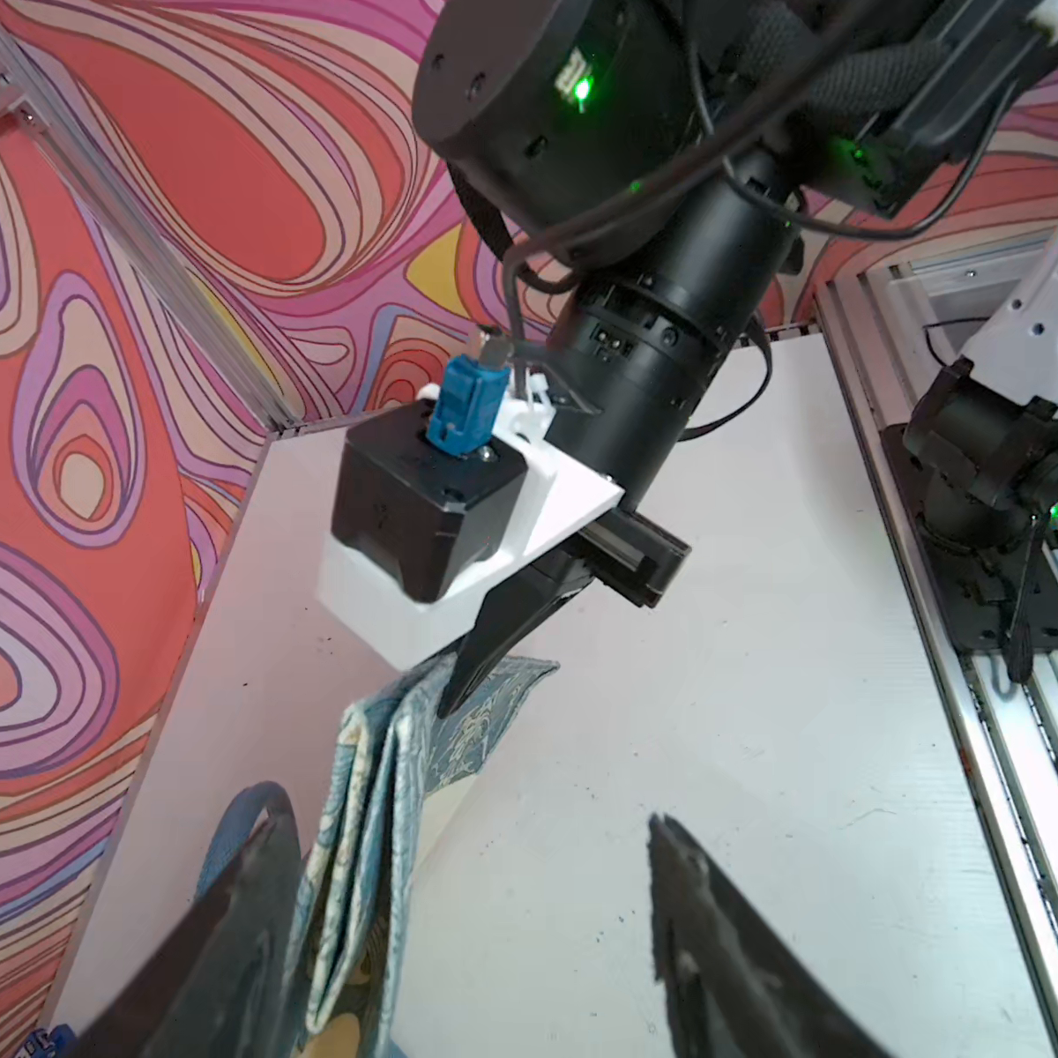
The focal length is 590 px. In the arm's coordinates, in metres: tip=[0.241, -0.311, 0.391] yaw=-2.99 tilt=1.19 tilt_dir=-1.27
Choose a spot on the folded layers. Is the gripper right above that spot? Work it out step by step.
Folded layers: at (376, 808)
Where the gripper would land: (676, 995)
Error right in the image ~ -0.041 m
Error up in the image ~ 0.021 m
Image right, in the arm's axes = (cos(yaw), sin(yaw)) = (cos(-2.99), sin(-2.99)) = (-0.989, -0.151)
Image up, in the arm's axes = (-sin(yaw), cos(yaw)) = (0.151, -0.989)
Move = error right * image right + error up * image up = -0.041 * (-0.989, -0.151) + 0.021 * (0.151, -0.989) = (0.044, -0.015) m
New position = tip + move = (0.241, -0.311) + (0.044, -0.015) = (0.285, -0.326) m
Length of the move = sqrt(0.044**2 + (-0.015)**2) = 0.046 m
Lined up (within 0.02 m)? 0.046 >= 0.02, so no
